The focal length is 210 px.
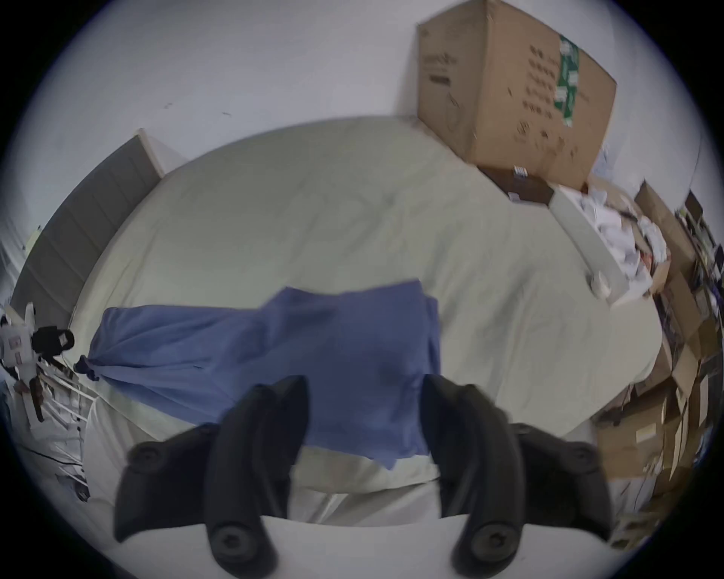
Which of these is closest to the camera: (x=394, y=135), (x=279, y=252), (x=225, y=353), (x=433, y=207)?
(x=225, y=353)

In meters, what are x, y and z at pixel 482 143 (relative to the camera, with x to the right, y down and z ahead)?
(0.312, -0.378, 0.410)

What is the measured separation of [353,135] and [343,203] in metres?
0.422

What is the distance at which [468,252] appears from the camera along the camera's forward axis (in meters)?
0.286

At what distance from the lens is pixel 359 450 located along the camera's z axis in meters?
0.155

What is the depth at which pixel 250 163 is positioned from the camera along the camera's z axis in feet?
1.768

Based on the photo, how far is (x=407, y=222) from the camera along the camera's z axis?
1.064 ft

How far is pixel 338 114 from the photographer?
30.80 inches

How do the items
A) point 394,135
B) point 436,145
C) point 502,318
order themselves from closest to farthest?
point 502,318, point 436,145, point 394,135

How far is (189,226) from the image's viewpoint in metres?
0.384

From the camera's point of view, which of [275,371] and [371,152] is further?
[371,152]

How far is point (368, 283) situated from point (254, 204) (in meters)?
0.316

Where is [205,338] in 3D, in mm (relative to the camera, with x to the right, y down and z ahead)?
(-193, 61, 216)

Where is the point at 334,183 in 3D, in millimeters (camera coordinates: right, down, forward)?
(-57, -219, 405)

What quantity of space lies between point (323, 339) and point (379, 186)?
32.1 cm

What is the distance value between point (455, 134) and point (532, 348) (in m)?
0.614

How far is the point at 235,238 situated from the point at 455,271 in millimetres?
363

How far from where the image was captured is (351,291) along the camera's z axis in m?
0.254

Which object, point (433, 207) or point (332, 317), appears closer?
point (332, 317)

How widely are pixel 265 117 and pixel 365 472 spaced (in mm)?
1251

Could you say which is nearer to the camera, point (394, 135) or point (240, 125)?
point (394, 135)

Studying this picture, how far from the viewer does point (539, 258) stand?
0.277m

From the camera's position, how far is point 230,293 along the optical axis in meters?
0.269
